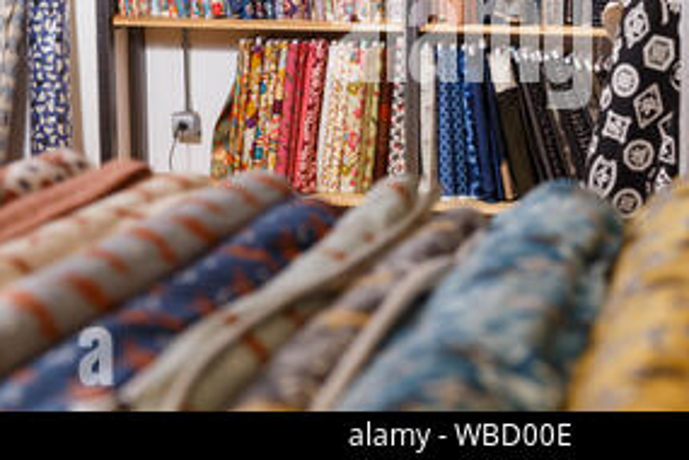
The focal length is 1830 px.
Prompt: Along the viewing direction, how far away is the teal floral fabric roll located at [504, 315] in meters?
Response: 2.29 meters

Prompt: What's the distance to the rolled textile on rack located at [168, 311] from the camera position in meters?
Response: 2.39 meters

